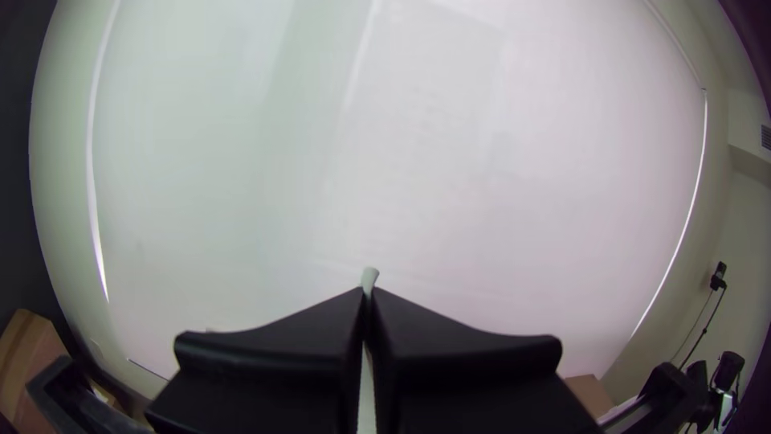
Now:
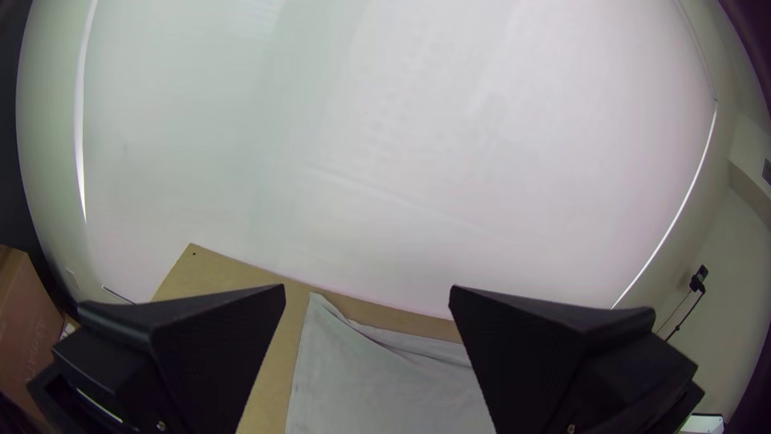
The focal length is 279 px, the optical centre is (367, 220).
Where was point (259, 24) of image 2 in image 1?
[245, 130]
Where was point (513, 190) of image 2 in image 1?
[508, 255]
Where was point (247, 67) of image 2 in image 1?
[241, 172]
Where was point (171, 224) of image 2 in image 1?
[190, 310]
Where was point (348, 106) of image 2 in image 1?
[337, 203]
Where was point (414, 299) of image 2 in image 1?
hidden
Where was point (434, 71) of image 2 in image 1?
[413, 157]
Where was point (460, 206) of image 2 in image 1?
[456, 279]
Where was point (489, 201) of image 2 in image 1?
[485, 270]
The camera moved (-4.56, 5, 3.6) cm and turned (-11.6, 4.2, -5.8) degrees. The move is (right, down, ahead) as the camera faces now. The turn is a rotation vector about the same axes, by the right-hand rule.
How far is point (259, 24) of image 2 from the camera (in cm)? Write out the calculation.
In image 1: (245, 130)
Lens distortion: too large to triangulate
Depth by eye ≈ 31.8 cm
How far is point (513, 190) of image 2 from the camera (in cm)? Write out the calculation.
In image 1: (508, 255)
Lens distortion: too large to triangulate
Depth by eye ≈ 48.2 cm
